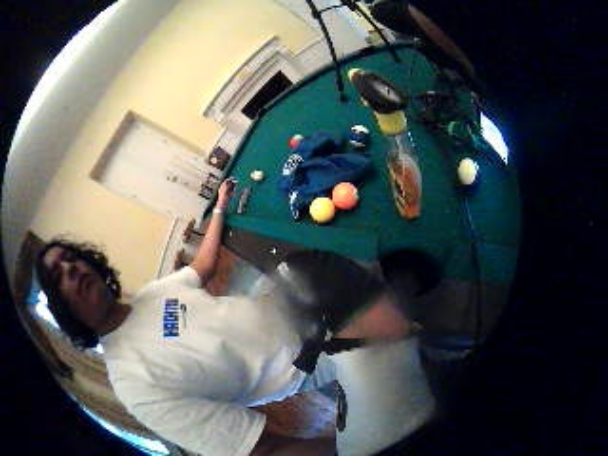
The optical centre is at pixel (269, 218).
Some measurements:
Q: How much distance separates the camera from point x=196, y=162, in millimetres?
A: 2929 millimetres
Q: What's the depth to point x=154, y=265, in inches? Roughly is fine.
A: 80 inches
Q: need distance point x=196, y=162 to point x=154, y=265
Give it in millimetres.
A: 2259 millimetres
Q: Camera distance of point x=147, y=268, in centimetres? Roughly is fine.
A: 192 centimetres
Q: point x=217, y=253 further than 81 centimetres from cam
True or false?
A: false
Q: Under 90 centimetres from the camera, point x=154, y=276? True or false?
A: false
